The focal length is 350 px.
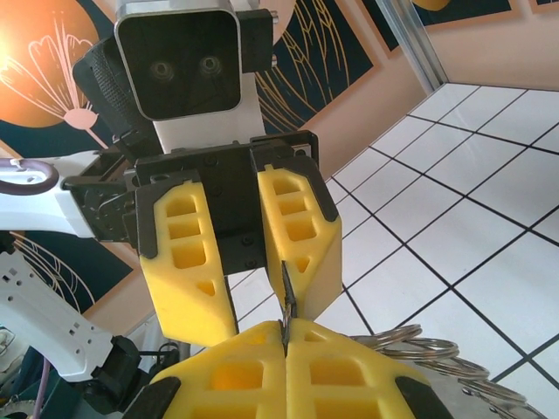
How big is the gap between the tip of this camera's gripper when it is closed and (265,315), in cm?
47.4

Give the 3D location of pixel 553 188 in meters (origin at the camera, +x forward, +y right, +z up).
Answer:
(0.376, 0.302, 0.028)

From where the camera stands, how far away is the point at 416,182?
1.762 feet

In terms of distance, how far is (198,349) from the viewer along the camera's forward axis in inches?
24.10

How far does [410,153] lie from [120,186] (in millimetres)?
504

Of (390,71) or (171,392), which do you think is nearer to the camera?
(171,392)

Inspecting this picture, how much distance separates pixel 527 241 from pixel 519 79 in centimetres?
33.8

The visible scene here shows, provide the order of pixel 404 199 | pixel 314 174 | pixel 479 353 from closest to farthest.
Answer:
pixel 314 174 < pixel 479 353 < pixel 404 199

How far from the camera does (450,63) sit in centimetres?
68.0

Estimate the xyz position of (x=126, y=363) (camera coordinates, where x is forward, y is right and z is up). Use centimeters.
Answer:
(50.3, -22.5, -22.1)

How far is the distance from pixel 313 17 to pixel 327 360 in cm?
72.5

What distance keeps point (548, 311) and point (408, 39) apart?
1.950 feet

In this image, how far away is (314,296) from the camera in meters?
0.111

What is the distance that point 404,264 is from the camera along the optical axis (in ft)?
1.437

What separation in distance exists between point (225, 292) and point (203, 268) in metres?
0.012

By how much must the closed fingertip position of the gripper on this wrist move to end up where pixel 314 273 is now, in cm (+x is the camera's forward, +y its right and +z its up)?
(1.7, 0.9, 1.5)

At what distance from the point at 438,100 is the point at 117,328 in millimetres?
891

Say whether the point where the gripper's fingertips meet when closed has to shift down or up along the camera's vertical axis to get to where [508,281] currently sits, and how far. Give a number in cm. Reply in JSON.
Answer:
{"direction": "down", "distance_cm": 3.3}

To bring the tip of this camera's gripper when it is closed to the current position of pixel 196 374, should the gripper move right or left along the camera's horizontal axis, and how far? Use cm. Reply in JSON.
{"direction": "left", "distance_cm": 1.8}

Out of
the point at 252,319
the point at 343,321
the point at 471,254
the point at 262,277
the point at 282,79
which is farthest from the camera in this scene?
the point at 282,79

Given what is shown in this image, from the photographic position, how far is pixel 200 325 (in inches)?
4.24

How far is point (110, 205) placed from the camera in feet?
0.792

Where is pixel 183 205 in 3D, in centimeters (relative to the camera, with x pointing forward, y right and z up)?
(13.6, -3.8, 0.3)

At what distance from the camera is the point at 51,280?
76.8cm

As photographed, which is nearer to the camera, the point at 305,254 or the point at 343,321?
the point at 305,254

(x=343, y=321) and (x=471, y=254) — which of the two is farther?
(x=343, y=321)

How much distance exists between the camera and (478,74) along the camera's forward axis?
2.061 ft
